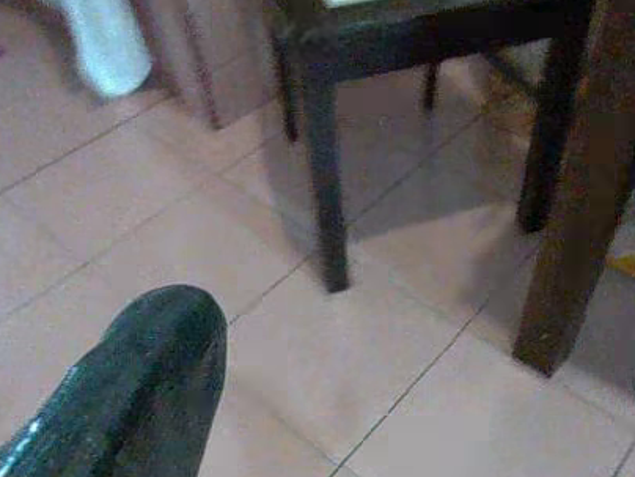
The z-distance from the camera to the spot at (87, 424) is 0.066 m.
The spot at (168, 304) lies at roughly 0.092 m from the camera.
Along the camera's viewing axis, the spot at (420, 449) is 0.794 m out.
